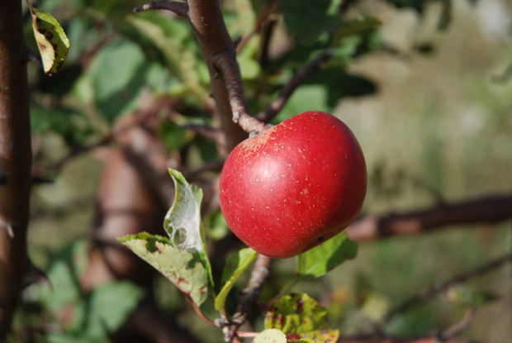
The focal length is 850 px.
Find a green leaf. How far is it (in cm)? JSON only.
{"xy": [180, 244], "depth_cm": 41.0}
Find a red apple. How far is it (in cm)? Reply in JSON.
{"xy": [294, 185], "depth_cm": 36.4}
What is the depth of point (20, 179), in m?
0.419
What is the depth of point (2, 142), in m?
0.406
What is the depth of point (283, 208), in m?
0.366
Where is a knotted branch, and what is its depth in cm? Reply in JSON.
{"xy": [236, 92], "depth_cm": 37.7}
